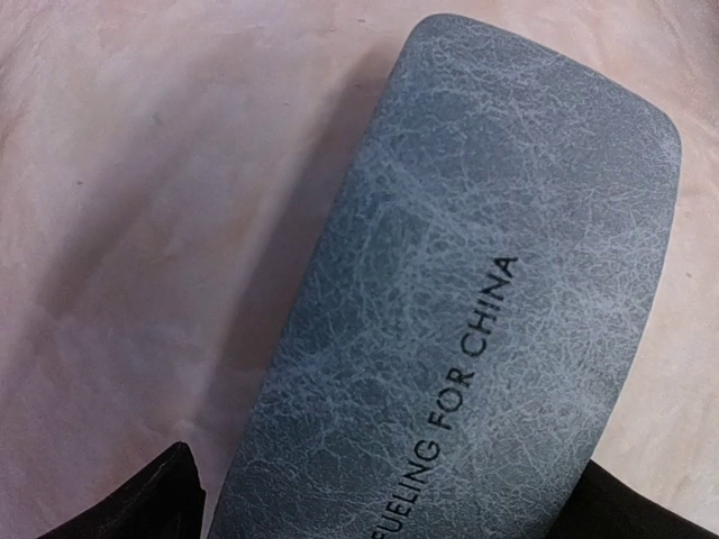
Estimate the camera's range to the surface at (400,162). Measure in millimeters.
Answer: ~72 mm
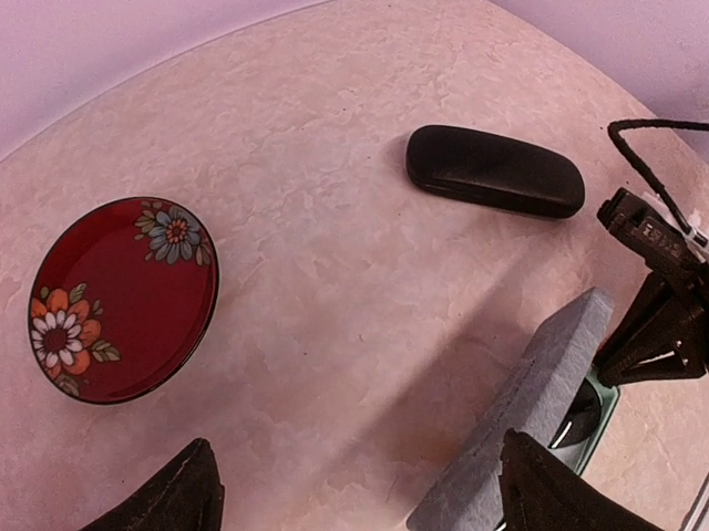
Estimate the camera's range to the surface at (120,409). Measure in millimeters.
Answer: ~215 mm
